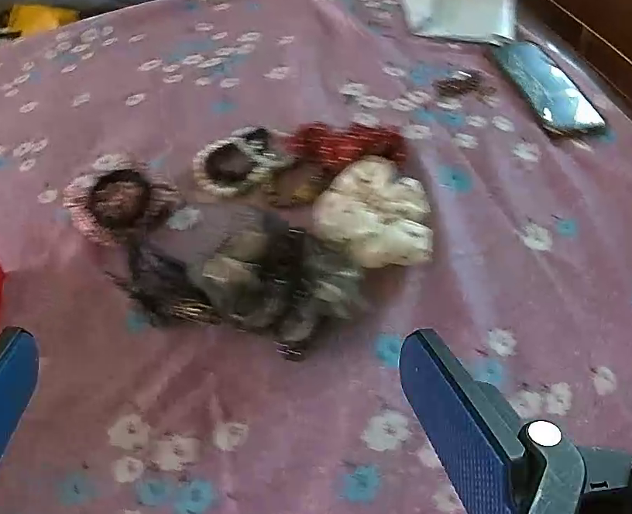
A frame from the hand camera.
Camera distance of the white paper at x=455, y=4? No need to be exact. 545 mm
Camera distance of pixel x=95, y=433? No need to be exact. 267 mm
Camera distance of the phone at x=547, y=96? No need to be exact. 434 mm
Camera distance of pixel x=33, y=261? No need to be exact. 350 mm
Camera distance of pixel x=113, y=312? No need to be exact. 321 mm
Camera distance of pixel x=413, y=288? No need to be exact. 324 mm
Tell me the distance from the viewpoint to pixel x=193, y=212. No need to be exact. 376 mm
